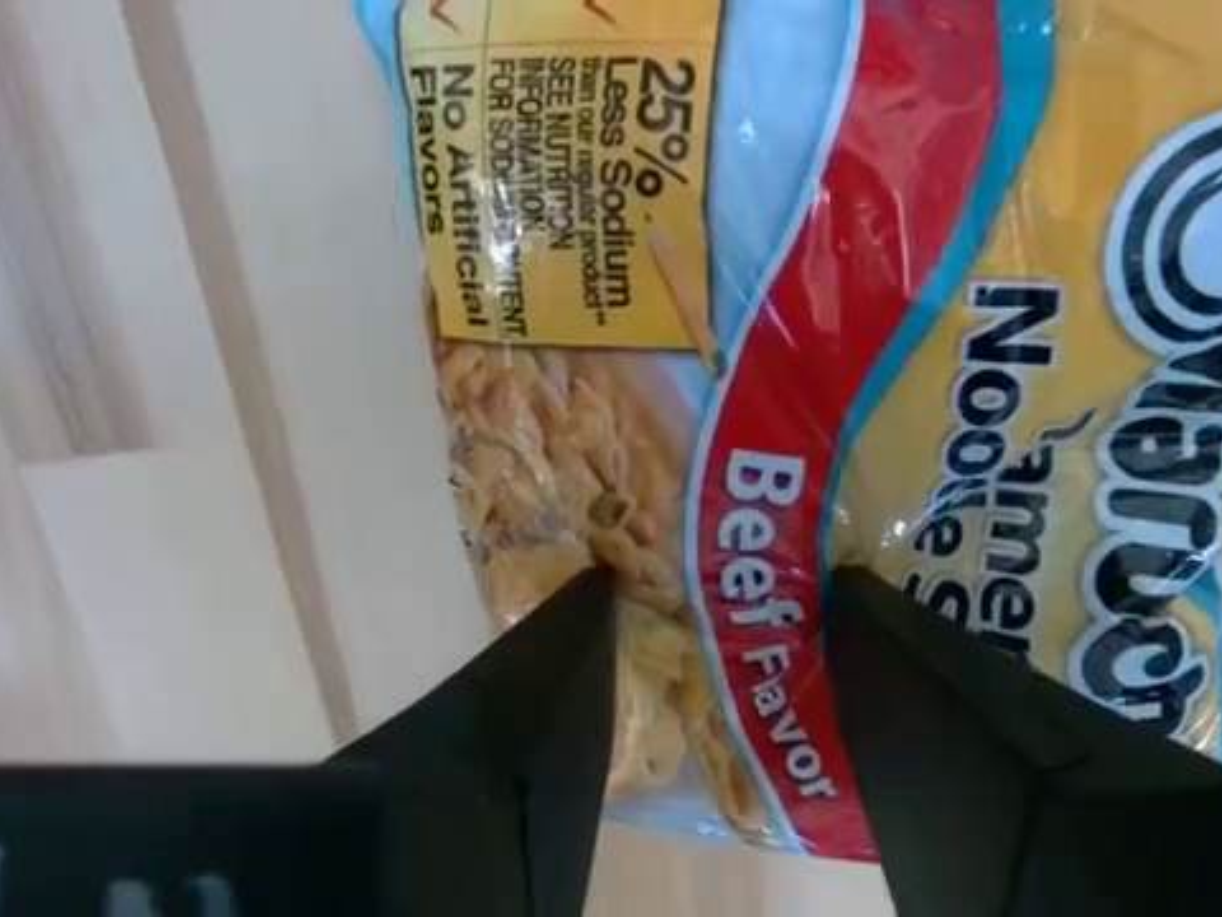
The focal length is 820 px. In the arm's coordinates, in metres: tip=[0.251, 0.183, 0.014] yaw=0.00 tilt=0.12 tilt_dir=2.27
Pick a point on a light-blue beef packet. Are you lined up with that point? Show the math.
Light-blue beef packet: at (841, 334)
Where the gripper would land: (739, 602)
Error right in the picture: about 0.009 m
Error up in the picture: about 0.037 m
Picture right, in the arm's axes = (cos(yaw), sin(yaw)) = (cos(0.00), sin(0.00)) = (1.000, 0.000)
Picture up, in the arm's axes = (-sin(yaw), cos(yaw)) = (0.000, 1.000)
Move = error right * picture right + error up * picture up = 0.009 * (1.000, 0.000) + 0.037 * (0.000, 1.000) = (0.009, 0.037) m
Goal = tip + move = (0.251, 0.183) + (0.009, 0.037) = (0.260, 0.220) m
Distance to move = sqrt(0.009^2 + 0.037^2) = 0.038 m
Lined up (within 0.02 m)? 0.038 >= 0.02, so no
